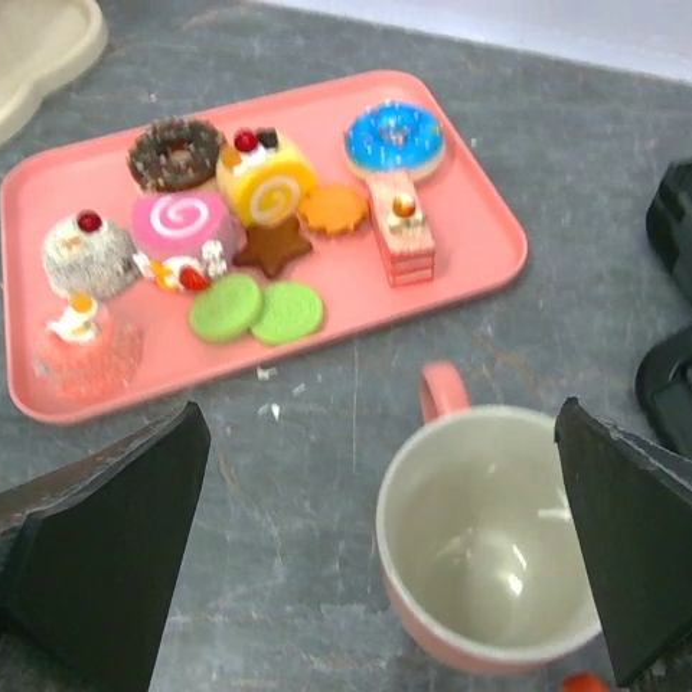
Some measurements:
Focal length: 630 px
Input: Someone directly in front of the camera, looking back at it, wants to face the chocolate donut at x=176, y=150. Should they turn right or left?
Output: right
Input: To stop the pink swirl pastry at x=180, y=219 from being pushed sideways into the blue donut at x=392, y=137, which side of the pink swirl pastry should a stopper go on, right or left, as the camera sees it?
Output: right
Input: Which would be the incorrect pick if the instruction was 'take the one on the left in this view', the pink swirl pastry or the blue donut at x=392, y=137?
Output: the blue donut
